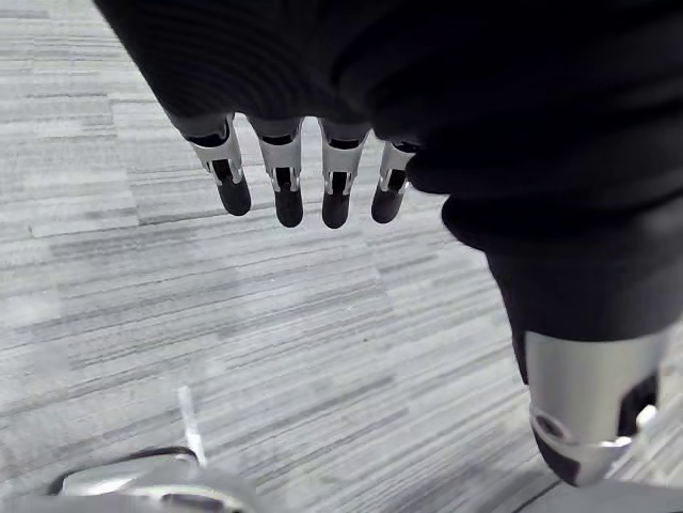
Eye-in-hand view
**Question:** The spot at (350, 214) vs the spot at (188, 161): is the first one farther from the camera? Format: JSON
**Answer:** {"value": true}

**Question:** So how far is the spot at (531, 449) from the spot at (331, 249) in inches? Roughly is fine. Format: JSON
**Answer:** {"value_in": 24}

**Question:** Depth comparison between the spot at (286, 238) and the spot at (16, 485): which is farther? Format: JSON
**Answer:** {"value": "spot at (286, 238)"}

